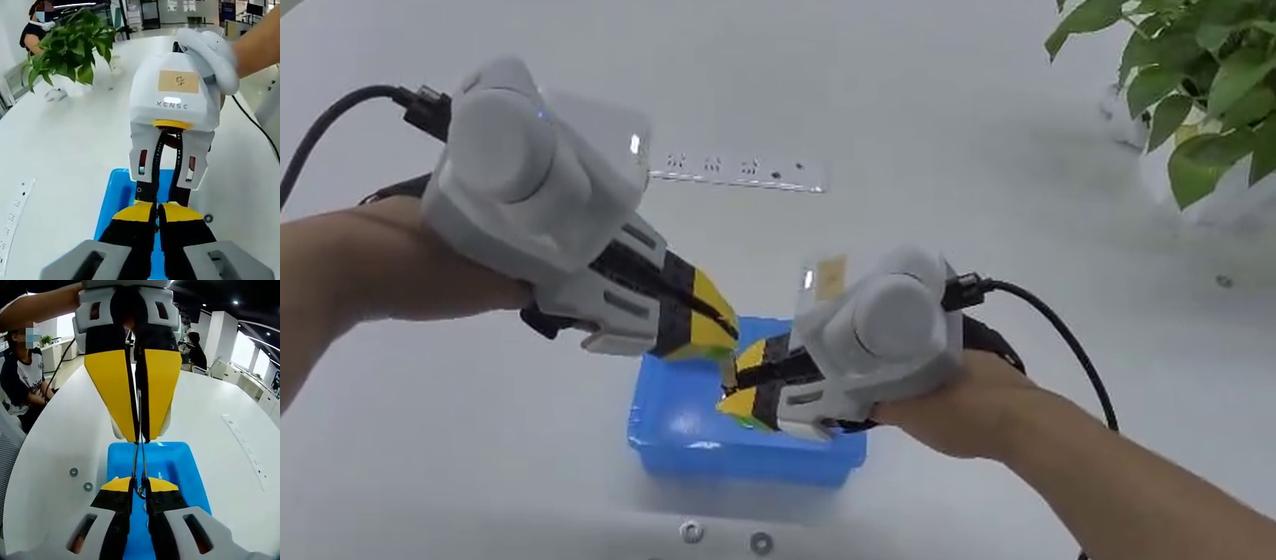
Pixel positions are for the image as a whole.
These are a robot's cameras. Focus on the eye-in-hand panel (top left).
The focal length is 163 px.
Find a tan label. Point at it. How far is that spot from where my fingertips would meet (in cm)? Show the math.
Where the fingertips would meet: pixel (161, 206), depth ≈ 11.6 cm
Tan label: pixel (178, 81), depth ≈ 10.0 cm
Ahead = object depth - fingertip depth = 10.0 - 11.6 = -1.6 cm
Right of the fingertips ≈ 1.0 cm
Down from the fingertips ≈ -9.0 cm
Total distance = sqrt(ahead^2 + right^2 + down^2) = sqrt((-1.6)^2 + 1.0^2 + (-9.0)^2) = 9.2 cm
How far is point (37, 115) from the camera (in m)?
0.55
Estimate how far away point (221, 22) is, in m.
4.53
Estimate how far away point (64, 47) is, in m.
0.41
